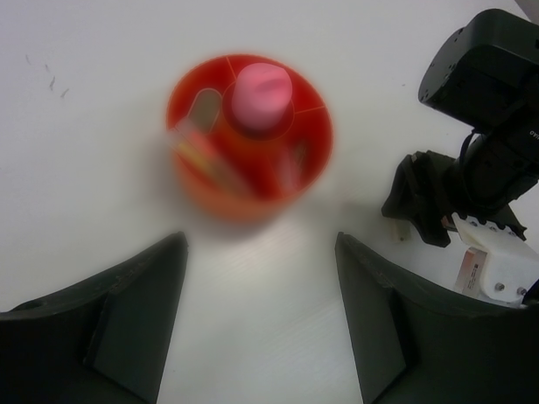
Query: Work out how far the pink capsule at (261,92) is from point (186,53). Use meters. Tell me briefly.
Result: 0.22 m
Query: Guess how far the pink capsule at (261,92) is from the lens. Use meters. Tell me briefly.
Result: Depth: 0.25 m.
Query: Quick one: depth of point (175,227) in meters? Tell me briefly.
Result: Approximately 0.35 m.
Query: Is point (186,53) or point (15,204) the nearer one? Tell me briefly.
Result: Point (15,204) is nearer the lens.
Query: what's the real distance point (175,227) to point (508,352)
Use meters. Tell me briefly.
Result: Somewhere around 0.33 m.
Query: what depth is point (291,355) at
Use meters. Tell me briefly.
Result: 0.34 m from the camera.
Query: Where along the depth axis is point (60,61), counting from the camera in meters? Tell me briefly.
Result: It's roughly 0.38 m from the lens.
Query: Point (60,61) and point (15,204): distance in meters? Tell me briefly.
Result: 0.17 m or so.
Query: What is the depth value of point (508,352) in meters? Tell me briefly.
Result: 0.05 m.
